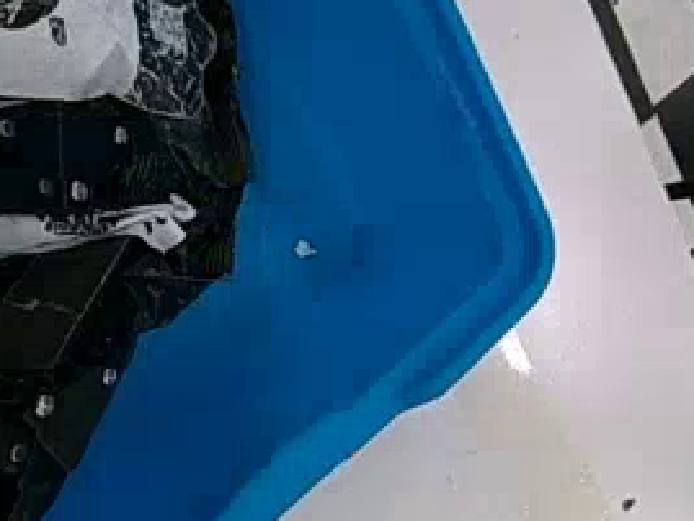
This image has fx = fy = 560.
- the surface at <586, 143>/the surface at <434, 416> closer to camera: The surface at <434, 416>.
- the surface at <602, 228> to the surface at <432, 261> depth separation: 10.3 centimeters.
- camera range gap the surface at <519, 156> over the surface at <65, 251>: 5.7 centimeters.
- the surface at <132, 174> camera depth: 15.0 centimeters.
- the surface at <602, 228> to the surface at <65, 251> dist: 28.3 centimeters.
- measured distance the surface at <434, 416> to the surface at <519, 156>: 12.9 centimeters.
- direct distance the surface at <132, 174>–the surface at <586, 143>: 25.9 centimeters.
